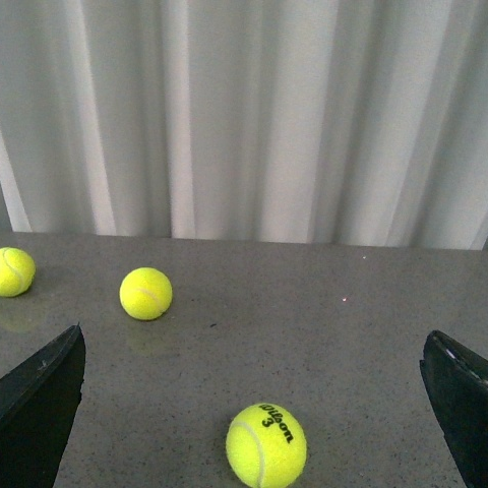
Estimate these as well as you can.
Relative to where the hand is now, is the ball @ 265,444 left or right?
Right
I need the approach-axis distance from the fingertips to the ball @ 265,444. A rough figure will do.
Approx. 12 centimetres
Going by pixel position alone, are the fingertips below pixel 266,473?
No
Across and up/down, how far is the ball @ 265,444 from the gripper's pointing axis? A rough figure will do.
3 centimetres to the right, then 22 centimetres down
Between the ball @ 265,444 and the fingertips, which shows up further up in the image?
The fingertips
